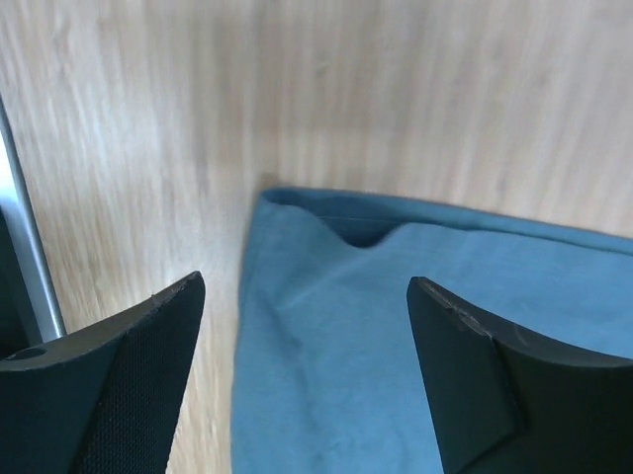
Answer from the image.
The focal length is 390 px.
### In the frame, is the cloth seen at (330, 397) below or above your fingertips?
below

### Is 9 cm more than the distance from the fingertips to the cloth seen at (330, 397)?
no

